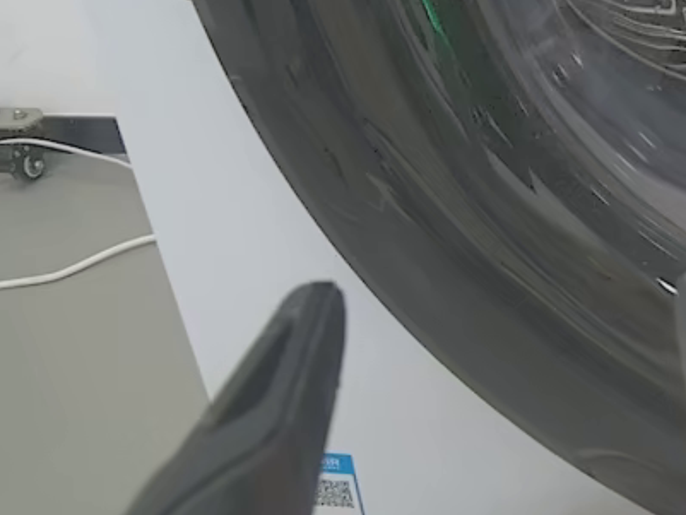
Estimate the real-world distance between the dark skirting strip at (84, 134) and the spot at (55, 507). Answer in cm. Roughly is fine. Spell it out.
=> Fifty-eight centimetres.
